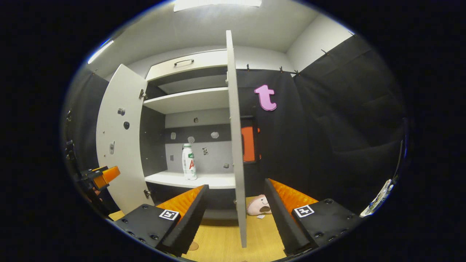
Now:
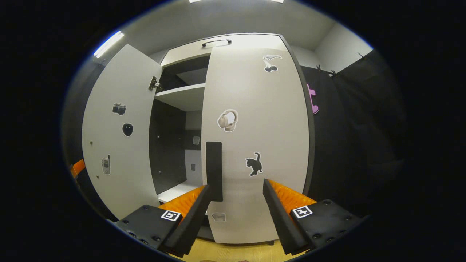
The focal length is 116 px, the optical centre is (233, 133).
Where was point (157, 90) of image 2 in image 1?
[144, 99]
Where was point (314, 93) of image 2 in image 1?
[272, 92]
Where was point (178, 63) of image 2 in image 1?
[158, 78]
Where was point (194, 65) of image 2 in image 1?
[170, 79]
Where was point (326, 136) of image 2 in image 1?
[287, 128]
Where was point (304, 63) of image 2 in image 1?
[273, 66]
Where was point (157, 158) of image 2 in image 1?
[145, 148]
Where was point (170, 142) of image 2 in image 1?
[154, 137]
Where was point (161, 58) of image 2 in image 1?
[146, 73]
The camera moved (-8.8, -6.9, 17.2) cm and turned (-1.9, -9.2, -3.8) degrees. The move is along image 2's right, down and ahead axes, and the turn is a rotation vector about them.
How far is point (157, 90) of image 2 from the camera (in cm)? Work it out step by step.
Same point in image 1: (144, 99)
Lens distortion: too large to triangulate
Depth: about 36.2 cm
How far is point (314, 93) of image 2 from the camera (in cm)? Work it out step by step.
Same point in image 1: (272, 92)
Lens distortion: too large to triangulate
Depth: about 70.0 cm
